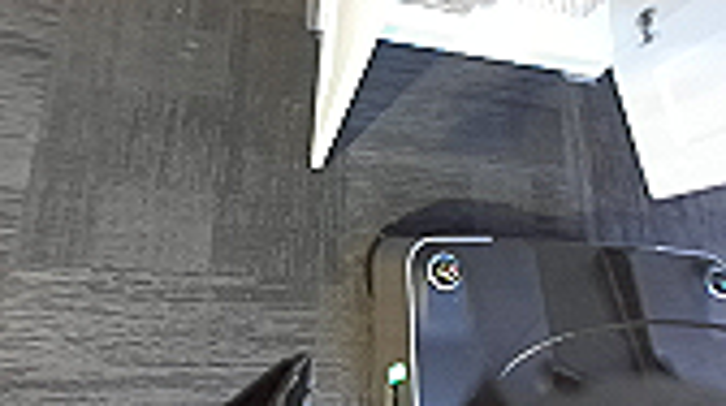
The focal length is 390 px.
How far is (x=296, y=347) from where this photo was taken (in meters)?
0.769

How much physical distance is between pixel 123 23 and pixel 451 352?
0.914 meters

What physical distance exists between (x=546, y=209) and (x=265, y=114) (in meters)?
0.718

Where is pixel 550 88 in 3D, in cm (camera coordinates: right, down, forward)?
(52.4, -34.1, 104.9)

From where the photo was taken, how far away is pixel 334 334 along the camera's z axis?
795mm

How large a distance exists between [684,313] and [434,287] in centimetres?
46.4

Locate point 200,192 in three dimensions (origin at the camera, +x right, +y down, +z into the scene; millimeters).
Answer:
(-321, -44, 791)

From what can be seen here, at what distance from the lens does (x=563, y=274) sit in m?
0.684

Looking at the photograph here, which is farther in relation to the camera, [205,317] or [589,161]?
[589,161]

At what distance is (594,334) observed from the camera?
2.100 ft

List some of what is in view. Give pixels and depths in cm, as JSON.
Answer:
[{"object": "floor", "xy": [157, 196], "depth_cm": 77.0}]

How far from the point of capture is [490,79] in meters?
1.010

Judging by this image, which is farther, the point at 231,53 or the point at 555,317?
the point at 231,53

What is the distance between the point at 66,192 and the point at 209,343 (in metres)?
0.397

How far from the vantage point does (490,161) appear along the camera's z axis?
0.962 m

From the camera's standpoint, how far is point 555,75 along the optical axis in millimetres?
1062

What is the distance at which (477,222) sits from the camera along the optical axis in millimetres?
920
